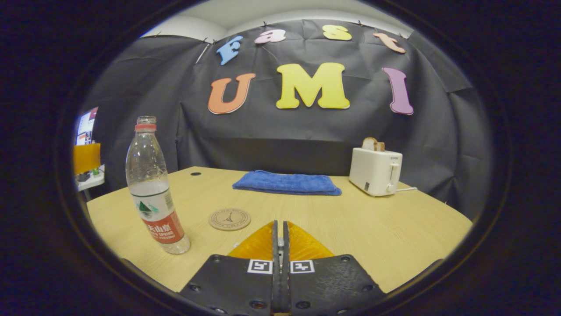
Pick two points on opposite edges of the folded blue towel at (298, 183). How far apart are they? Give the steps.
True size ~ 35.6 cm
Opposite edges: (239, 179), (337, 187)
Apparent size = sqrt((337 - 239)**2 + (187 - 179)**2) = 98 px
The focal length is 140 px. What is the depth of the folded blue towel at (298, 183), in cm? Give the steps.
Depth = focal length * true size / apparent size = 140 * 35.6 / 98 = 50.9 cm
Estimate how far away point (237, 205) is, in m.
0.350
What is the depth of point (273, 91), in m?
0.671
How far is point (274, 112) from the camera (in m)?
0.675
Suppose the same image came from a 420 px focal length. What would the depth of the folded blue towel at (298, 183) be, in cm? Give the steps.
Depth = focal length * true size / apparent size = 420 * 35.6 / 98 = 152.6 cm
